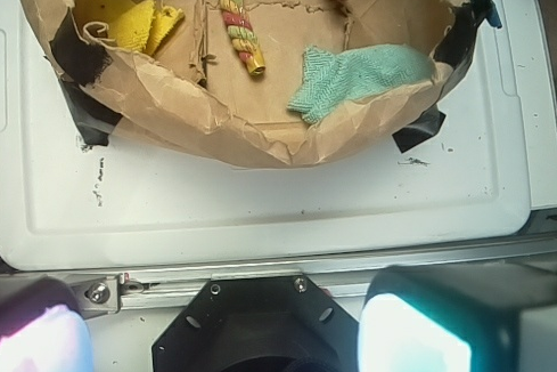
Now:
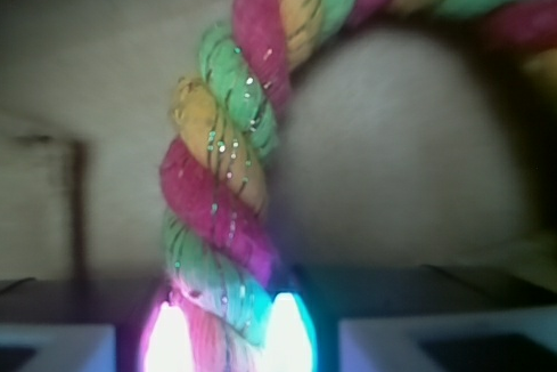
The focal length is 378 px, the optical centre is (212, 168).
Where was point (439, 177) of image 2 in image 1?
out of view
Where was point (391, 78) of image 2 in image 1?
out of view
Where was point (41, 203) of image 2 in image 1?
out of view
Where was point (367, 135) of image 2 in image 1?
out of view
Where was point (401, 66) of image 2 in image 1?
out of view
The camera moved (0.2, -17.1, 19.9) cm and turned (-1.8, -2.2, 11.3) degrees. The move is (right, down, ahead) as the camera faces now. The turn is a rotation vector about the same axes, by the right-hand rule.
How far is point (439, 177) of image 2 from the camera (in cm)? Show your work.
Match in image 1: out of view, so can't triangulate
Depth ≈ 7.8 cm
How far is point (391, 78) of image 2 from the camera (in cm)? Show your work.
Match in image 1: out of view, so can't triangulate
Depth ≈ 7.9 cm
